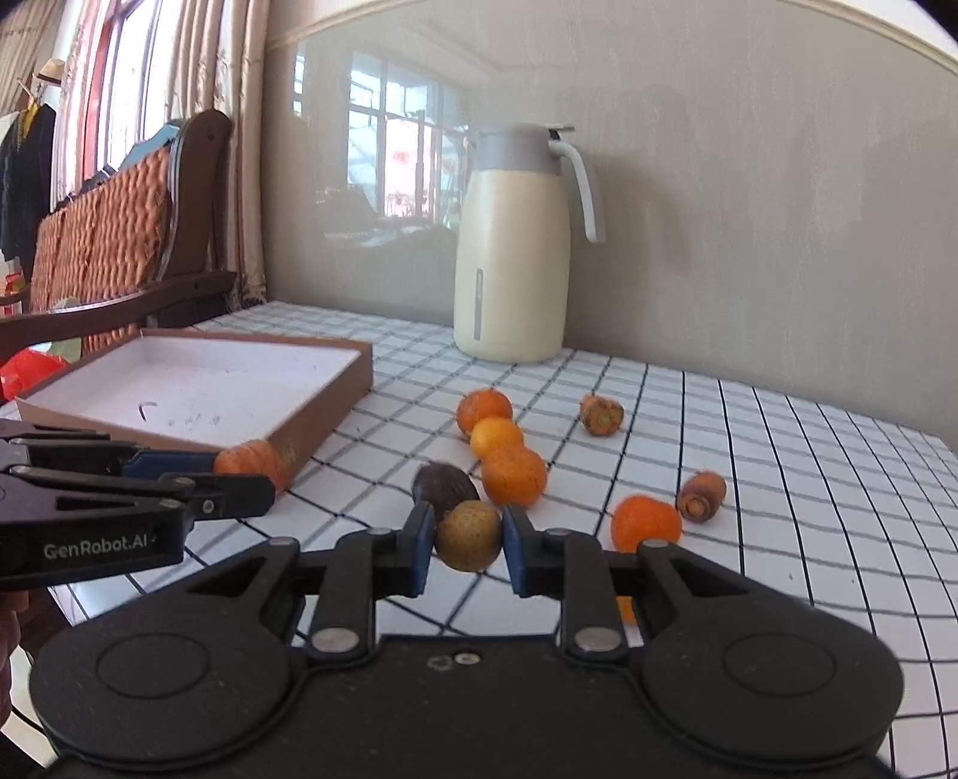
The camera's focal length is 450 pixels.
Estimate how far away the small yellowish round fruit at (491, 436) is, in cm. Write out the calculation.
Physical size ≈ 3.5 cm
Edge pixels: (470, 444), (518, 427)
Size in pixels = √((518 − 470)² + (444 − 427)²) = 51 px
Distance from the camera = focal length × physical size ÷ size in pixels = 450 × 3.5 ÷ 51 = 30.9 cm
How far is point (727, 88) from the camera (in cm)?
37.5
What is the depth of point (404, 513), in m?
0.262
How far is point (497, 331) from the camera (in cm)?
48.3
